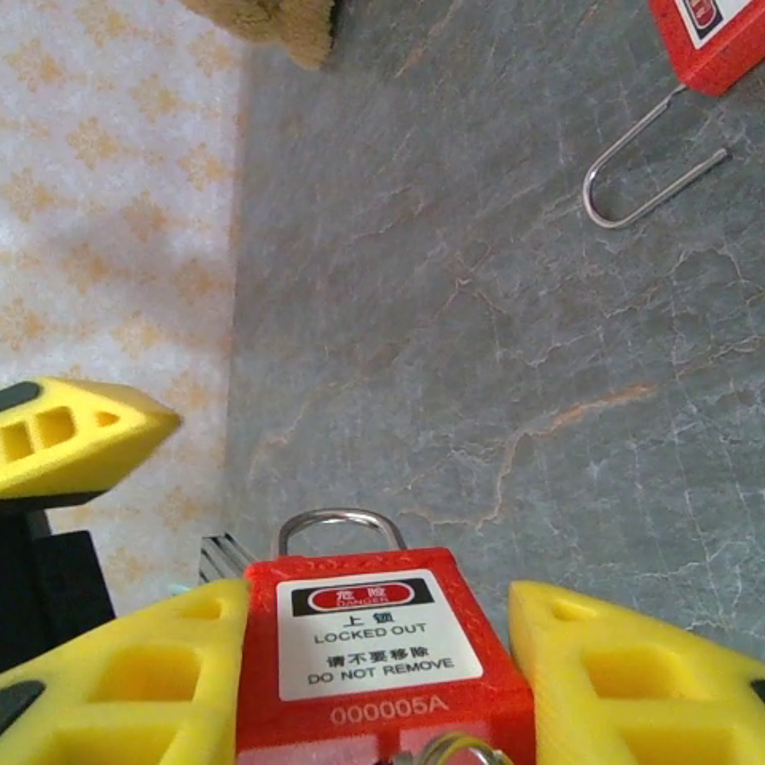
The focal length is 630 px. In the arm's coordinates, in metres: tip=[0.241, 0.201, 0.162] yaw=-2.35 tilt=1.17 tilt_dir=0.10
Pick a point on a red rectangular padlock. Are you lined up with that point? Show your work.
Red rectangular padlock: pixel (376, 657)
Spot straight below the gripper: (394, 611)
Error right in the picture ≈ 0.008 m (measured parallel to the ground, though from here the point appears left of the landing spot)
Error up in the picture ≈ -0.004 m
Picture right, in the arm's axes = (cos(yaw), sin(yaw)) = (cos(-2.35), sin(-2.35)) = (-0.703, -0.711)
Picture up, in the arm's axes = (-sin(yaw), cos(yaw)) = (0.711, -0.703)
Move = error right × picture right + error up × picture up = 0.008 × (-0.703, -0.711) + (-0.004) × (0.711, -0.703) = (-0.008, -0.003) m
New position = tip + move = (0.241, 0.201) + (-0.008, -0.003) = (0.233, 0.198) m
Distance to move = √((-0.008)² + (-0.003)²) = 0.009 m
Lined up (within 0.02 m)? 0.009 < 0.02, so yes
